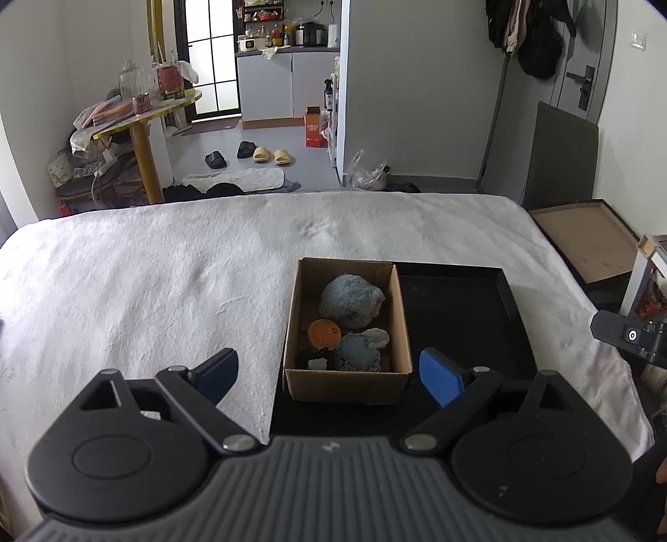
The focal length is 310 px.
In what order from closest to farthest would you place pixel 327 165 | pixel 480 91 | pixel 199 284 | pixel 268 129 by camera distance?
pixel 199 284 < pixel 480 91 < pixel 327 165 < pixel 268 129

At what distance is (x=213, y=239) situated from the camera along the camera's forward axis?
63.8 cm

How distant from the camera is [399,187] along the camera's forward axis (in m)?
1.572

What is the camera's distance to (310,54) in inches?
77.30

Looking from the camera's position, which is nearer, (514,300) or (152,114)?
(514,300)

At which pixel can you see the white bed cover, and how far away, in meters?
[146, 292], 0.523 meters

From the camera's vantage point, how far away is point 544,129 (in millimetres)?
675

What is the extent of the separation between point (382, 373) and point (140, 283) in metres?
0.498

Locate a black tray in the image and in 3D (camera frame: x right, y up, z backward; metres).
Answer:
(459,317), at (0.214, -0.064, -0.479)

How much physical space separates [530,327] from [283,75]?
2.472 meters

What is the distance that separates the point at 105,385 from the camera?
0.073 meters

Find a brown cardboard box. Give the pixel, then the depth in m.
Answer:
[346, 384], 0.329 m

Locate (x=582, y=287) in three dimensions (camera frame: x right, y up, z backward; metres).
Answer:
(0.575, -0.020, -0.528)

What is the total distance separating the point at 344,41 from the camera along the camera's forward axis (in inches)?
46.04

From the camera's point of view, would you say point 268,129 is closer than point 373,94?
No

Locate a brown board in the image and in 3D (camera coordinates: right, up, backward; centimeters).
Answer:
(584, 242), at (70.7, 10.1, -63.9)

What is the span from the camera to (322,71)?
2.063m

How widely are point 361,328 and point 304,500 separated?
417mm

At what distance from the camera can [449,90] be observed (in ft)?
4.245

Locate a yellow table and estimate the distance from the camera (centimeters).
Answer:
(142,121), 71.3 centimeters

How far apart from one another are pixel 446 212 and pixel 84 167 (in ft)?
4.865

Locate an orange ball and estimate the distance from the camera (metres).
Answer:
(324, 334), 0.421 metres

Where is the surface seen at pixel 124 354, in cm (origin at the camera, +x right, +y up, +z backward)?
(-33.7, -12.4, -41.6)
